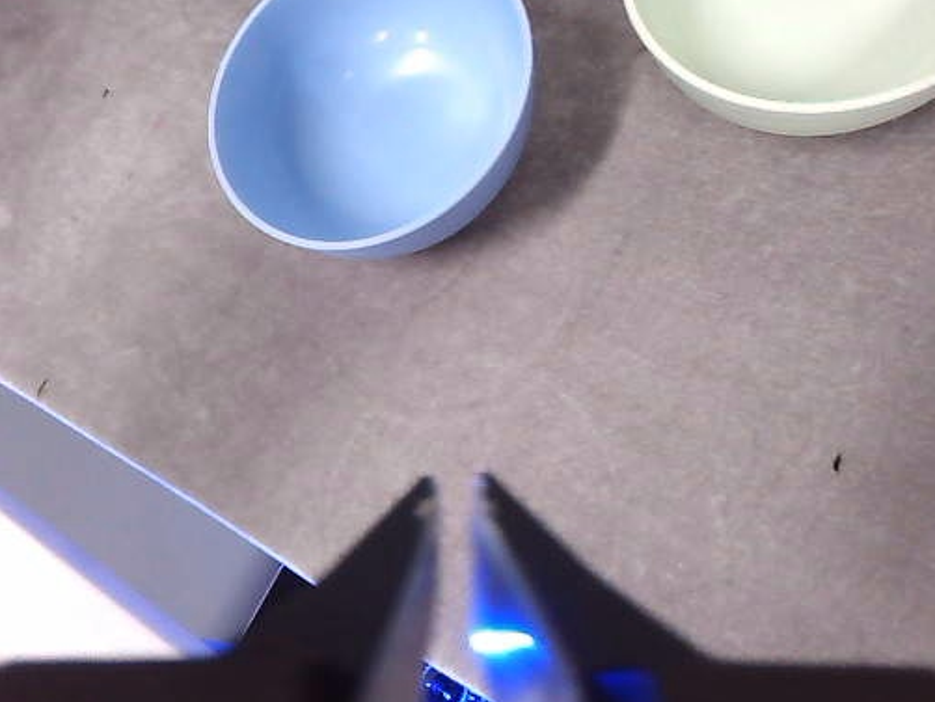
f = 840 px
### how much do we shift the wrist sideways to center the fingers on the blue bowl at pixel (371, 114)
0.04 meters left

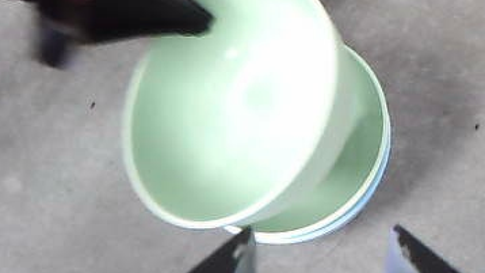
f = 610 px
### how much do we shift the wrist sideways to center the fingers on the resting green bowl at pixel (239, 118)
0.05 meters left

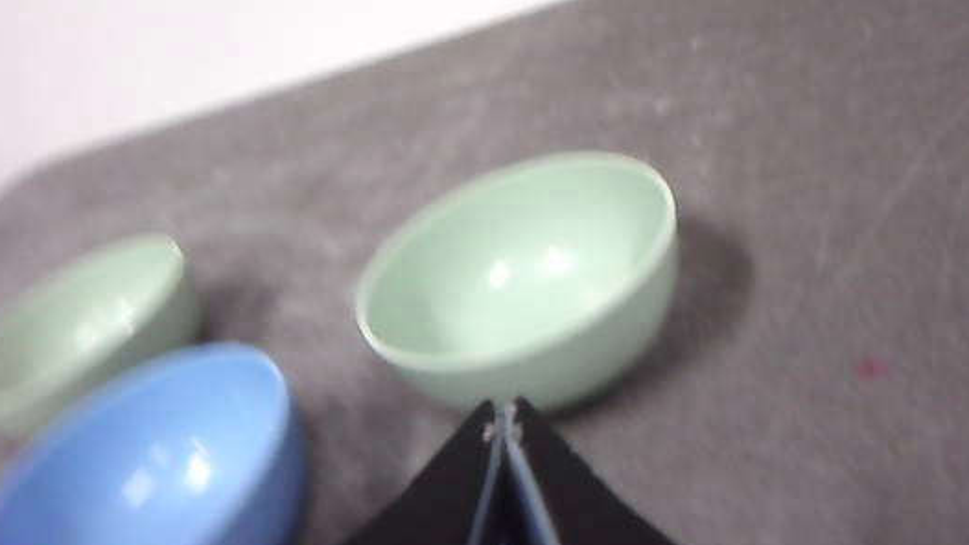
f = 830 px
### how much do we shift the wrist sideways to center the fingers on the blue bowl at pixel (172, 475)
0.15 meters left

